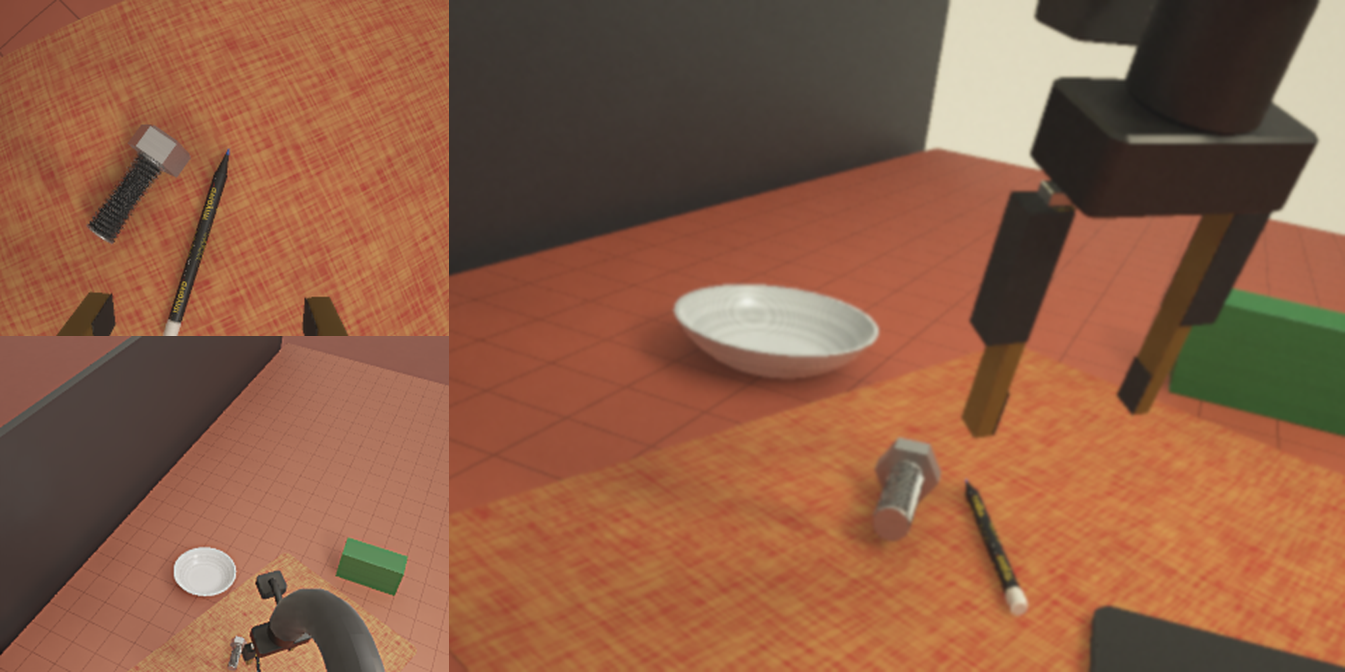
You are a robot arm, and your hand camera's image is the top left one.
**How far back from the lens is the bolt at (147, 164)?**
0.234 m

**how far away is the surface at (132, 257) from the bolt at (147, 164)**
0.059 m

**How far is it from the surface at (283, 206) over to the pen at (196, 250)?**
0.060 m

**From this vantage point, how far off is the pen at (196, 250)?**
0.241 m

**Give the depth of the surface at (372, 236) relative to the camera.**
0.258 m

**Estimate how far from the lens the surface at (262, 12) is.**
0.279 m

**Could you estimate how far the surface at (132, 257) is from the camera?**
0.246 m

